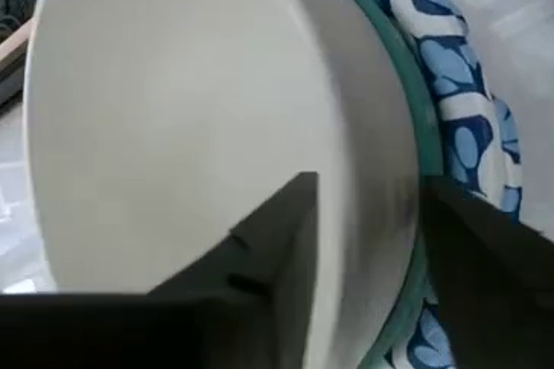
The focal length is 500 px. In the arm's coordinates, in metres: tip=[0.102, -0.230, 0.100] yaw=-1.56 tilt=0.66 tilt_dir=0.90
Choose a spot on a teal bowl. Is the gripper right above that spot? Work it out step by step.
Teal bowl: pixel (428, 141)
Going straight down, the gripper lands at: (373, 197)
Gap right in the image: about -0.001 m
Gap up in the image: about 0.012 m
Image right, in the arm's axes = (cos(yaw), sin(yaw)) = (cos(-1.56), sin(-1.56)) = (0.011, -1.000)
Image up, in the arm's axes = (-sin(yaw), cos(yaw)) = (1.000, 0.011)
Move = gap right * image right + gap up * image up = -0.001 * (0.011, -1.000) + 0.012 * (1.000, 0.011) = (0.012, 0.001) m
New position = tip + move = (0.102, -0.230) + (0.012, 0.001) = (0.114, -0.229) m
Distance to move = sqrt(0.012^2 + 0.001^2) = 0.012 m
Lined up (within 0.02 m)? 0.012 < 0.02, so yes
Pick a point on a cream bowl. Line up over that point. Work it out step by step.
Cream bowl: pixel (195, 95)
Going straight down, the gripper lands at: (373, 197)
Gap right in the image: about -0.092 m
Gap up in the image: about 0.028 m
Image right, in the arm's axes = (cos(yaw), sin(yaw)) = (cos(-1.56), sin(-1.56)) = (0.011, -1.000)
Image up, in the arm's axes = (-sin(yaw), cos(yaw)) = (1.000, 0.011)
Move = gap right * image right + gap up * image up = -0.092 * (0.011, -1.000) + 0.028 * (1.000, 0.011) = (0.027, 0.092) m
New position = tip + move = (0.102, -0.230) + (0.027, 0.092) = (0.129, -0.138) m
Distance to move = sqrt(0.027^2 + 0.092^2) = 0.096 m
Lined up before moving (within 0.02 m)? 0.096 >= 0.02, so no
